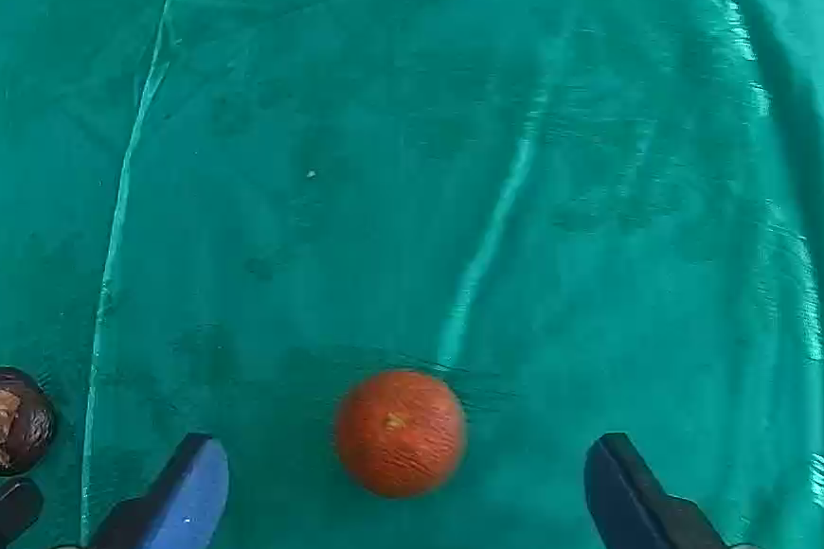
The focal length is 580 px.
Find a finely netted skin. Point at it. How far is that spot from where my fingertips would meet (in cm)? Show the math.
Where the fingertips would meet: pixel (407, 449), depth ≈ 12.9 cm
Finely netted skin: pixel (400, 432), depth ≈ 12.8 cm
Ahead = object depth - fingertip depth = 12.8 - 12.9 = -0.1 cm
Right of the fingertips ≈ -0.2 cm
Down from the fingertips ≈ -0.4 cm
Distance = √(ahead² + right² + down²) = √((-0.1)² + (-0.2)² + (-0.4)²) = 0.5 cm
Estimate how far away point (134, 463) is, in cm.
17.6
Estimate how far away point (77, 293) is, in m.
0.20
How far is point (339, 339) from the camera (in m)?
0.17
